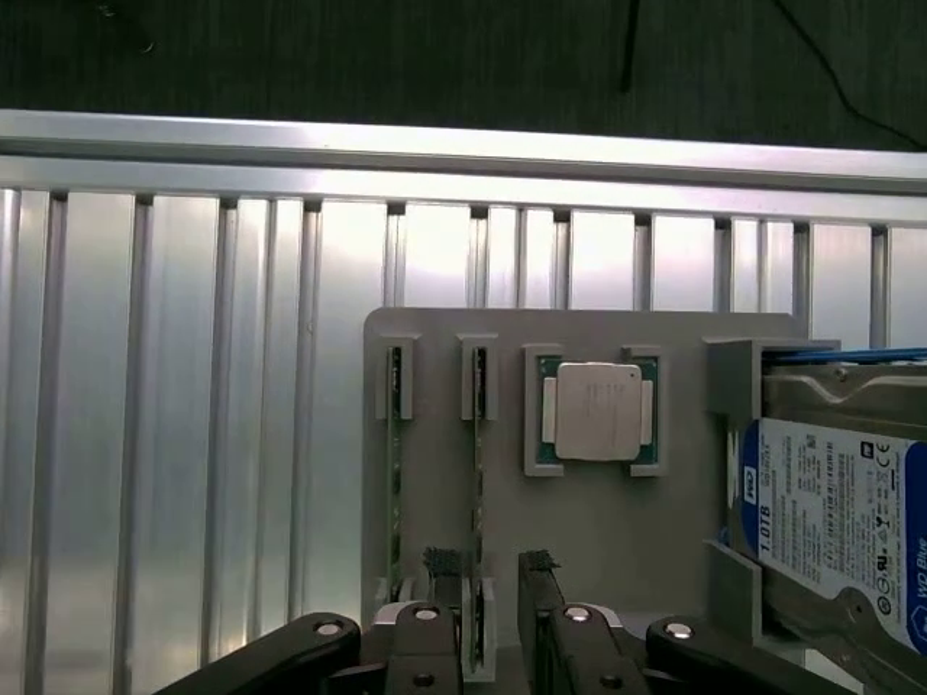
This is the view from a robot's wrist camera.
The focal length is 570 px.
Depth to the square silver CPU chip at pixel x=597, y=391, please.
About 25.2 cm
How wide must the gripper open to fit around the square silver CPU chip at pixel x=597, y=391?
About 3.8 cm
